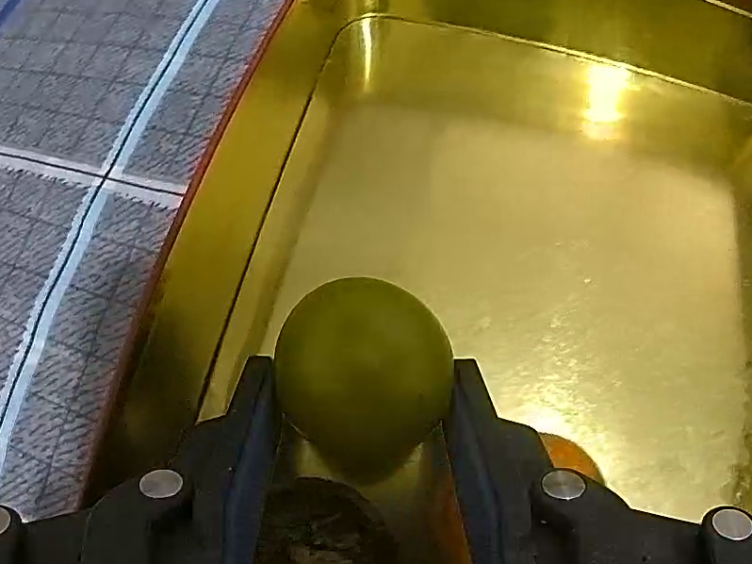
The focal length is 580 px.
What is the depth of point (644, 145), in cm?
17.0
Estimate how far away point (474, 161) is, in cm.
16.9
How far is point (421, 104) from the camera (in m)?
0.178
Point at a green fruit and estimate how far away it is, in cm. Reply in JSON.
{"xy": [364, 365], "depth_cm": 9.8}
